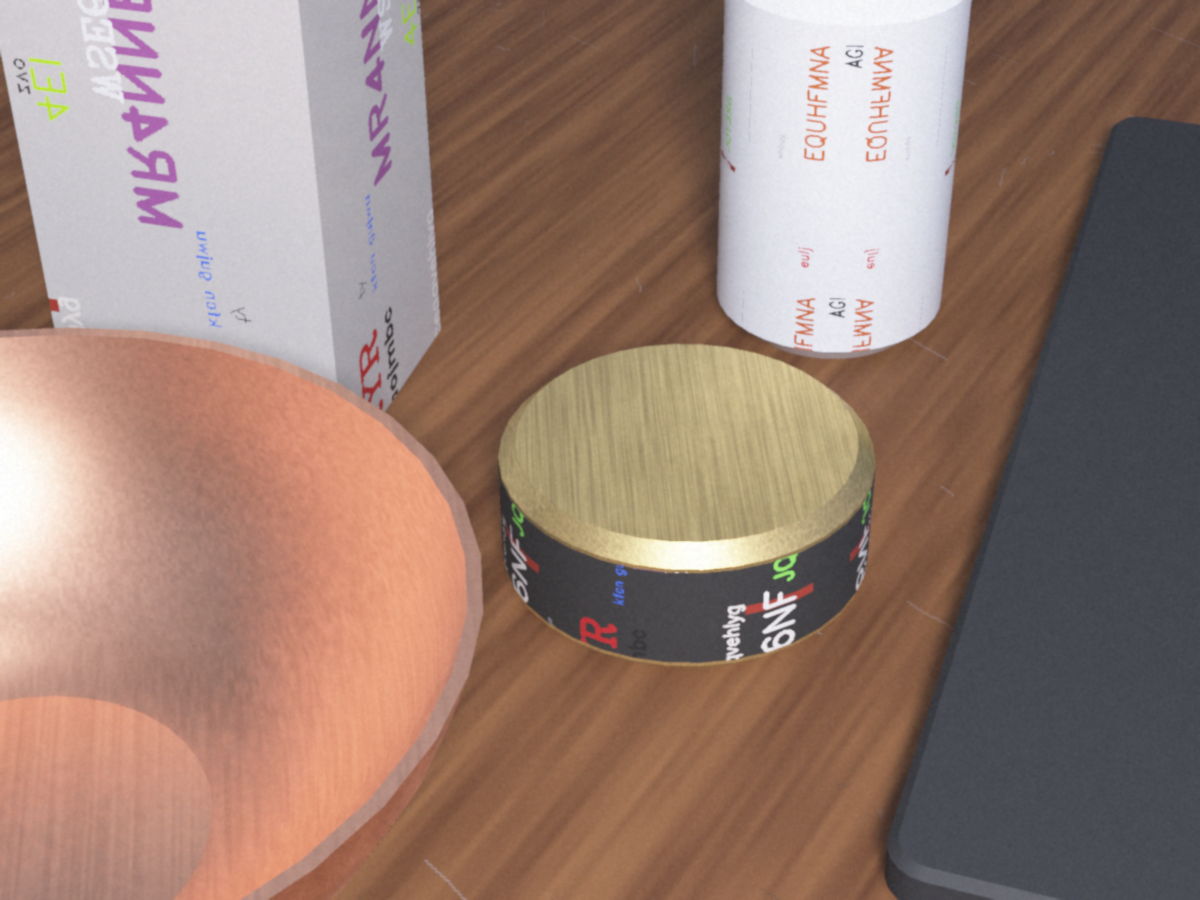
Query: Quick one: depth of the can at (686, 504)?
Result: ~17.4 inches
Query: Which is farther from the spot the photo was taken from, the point at (334, 805) or the point at (248, 99)?
Result: the point at (248, 99)
Query: The point at (555, 510): more than 10 inches from the lens or not? Return a boolean.
Result: true
Query: how about the point at (91, 364), is it farther than 7.7 inches from the camera
Return a boolean.
Result: true
Query: Compute the norm of the vector from the point at (16, 580) to the can at (686, 504).
Result: ~5.9 inches
Query: Estimate the true distance between the point at (208, 573) and the point at (820, 730).
Result: ~5.4 inches
Query: What is the true 3D distance from the point at (334, 805) to the point at (91, 364)?
Result: ~4.8 inches
Query: Tell me the distance from the camera to the point at (208, 573).
Result: ~17.6 inches
